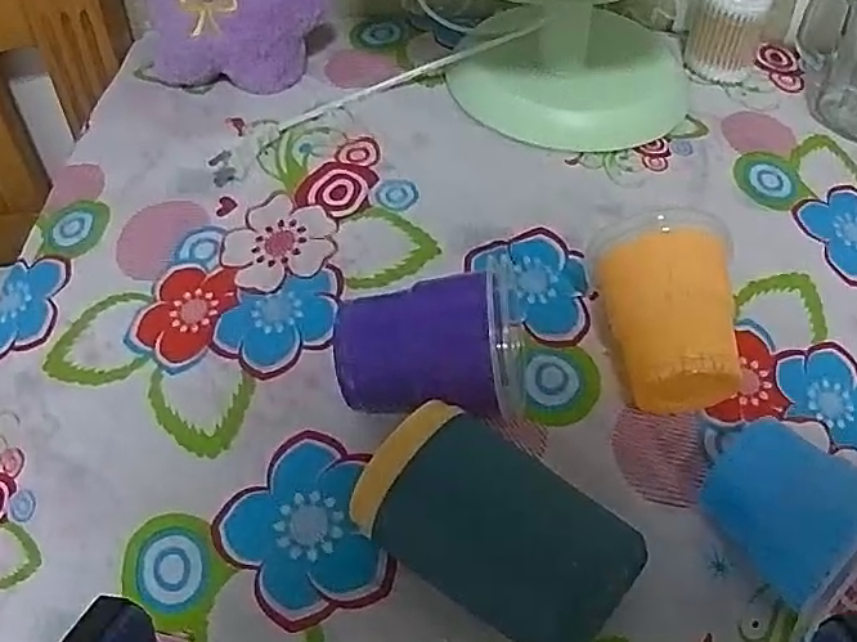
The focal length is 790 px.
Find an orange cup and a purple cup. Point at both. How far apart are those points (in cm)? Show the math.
Orange cup: at (669, 305), depth ≈ 35.7 cm
Purple cup: at (425, 344), depth ≈ 33.8 cm
Gap in the image plane ≈ 11.3 cm
Depth gap = 35.7 − 33.8 = 1.9 cm
Straight-line distance = √(gap in the image plane² + depth gap²) = √(11.3² + 1.9²) = 11.5 cm
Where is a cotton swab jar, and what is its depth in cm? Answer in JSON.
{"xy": [730, 22], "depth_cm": 51.7}
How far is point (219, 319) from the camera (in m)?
0.418
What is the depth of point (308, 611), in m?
0.324
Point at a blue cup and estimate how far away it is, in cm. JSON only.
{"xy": [804, 517], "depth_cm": 29.2}
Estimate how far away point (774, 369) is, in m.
0.406
